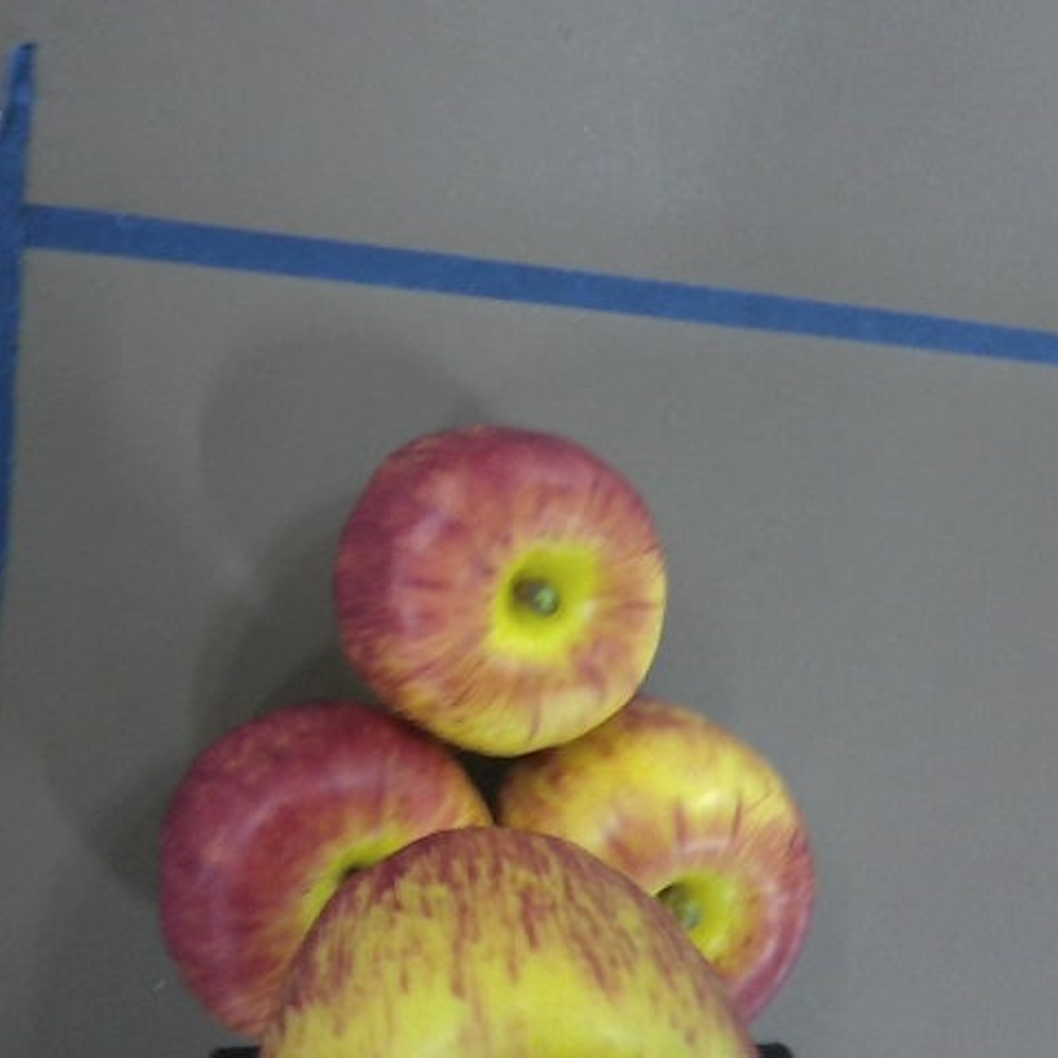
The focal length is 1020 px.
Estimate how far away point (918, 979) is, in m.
0.310
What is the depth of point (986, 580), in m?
0.305
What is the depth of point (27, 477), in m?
0.233
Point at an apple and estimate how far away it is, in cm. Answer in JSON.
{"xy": [325, 783], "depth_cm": 20.5}
